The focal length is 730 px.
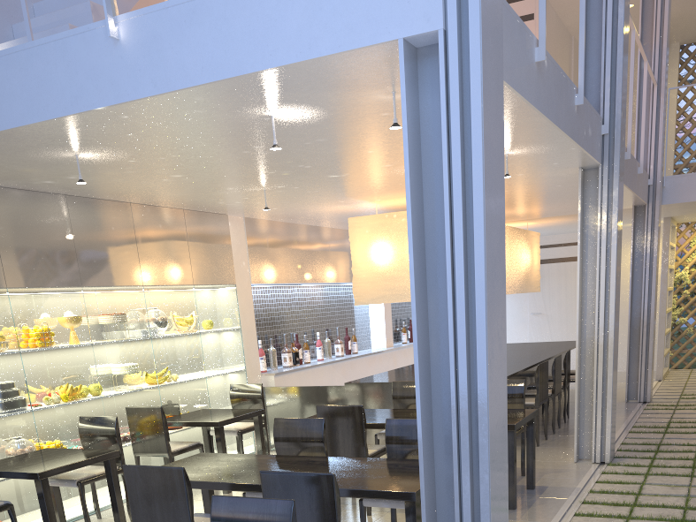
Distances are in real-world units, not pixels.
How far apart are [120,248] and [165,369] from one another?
1.77 feet

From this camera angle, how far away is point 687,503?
2.40 metres

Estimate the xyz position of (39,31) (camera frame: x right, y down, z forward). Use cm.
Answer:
(-105, -72, 298)

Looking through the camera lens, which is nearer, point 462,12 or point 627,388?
point 462,12

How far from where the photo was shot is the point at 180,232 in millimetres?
3664

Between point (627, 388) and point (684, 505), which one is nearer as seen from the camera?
point (684, 505)

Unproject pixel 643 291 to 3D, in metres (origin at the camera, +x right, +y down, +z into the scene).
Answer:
(1.89, 0.18, 4.84)

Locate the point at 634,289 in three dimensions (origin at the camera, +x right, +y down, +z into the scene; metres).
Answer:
(1.87, 0.17, 4.93)

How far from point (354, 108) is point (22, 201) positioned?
4.76 ft

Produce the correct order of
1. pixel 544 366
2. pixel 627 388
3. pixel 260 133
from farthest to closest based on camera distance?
pixel 627 388, pixel 544 366, pixel 260 133

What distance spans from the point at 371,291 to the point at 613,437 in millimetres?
1399

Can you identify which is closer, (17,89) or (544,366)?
(17,89)

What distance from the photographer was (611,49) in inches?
127

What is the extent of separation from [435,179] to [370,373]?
3.65 meters

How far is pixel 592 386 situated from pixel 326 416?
1310mm

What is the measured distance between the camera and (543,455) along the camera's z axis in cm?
339

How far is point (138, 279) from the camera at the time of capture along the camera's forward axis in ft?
11.0

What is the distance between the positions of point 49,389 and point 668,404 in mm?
3666

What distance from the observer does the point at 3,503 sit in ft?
7.46

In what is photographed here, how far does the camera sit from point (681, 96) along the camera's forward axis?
675cm

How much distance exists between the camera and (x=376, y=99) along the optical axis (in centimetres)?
201

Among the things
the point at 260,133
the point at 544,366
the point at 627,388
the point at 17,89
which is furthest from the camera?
the point at 627,388

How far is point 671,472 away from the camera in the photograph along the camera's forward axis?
289 centimetres
